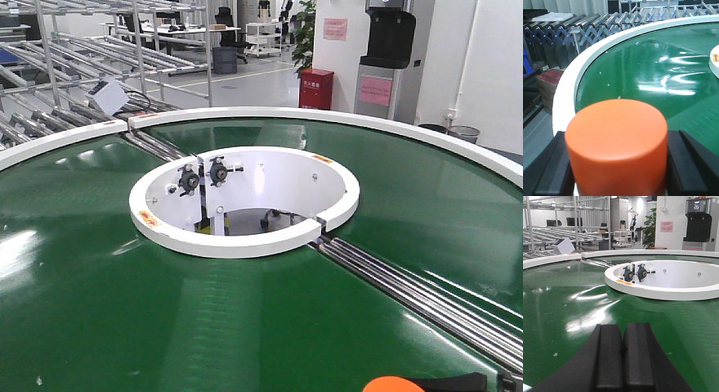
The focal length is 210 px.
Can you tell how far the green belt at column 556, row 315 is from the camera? roughly 58.6 cm
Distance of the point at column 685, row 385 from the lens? roughly 7.9 cm
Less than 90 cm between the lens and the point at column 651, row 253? no
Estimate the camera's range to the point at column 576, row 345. roughly 44.6 cm
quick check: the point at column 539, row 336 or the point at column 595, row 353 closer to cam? the point at column 595, row 353
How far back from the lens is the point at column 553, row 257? roughly 132.0 cm
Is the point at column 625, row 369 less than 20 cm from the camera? yes
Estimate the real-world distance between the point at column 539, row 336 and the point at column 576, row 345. roughly 9.9 cm
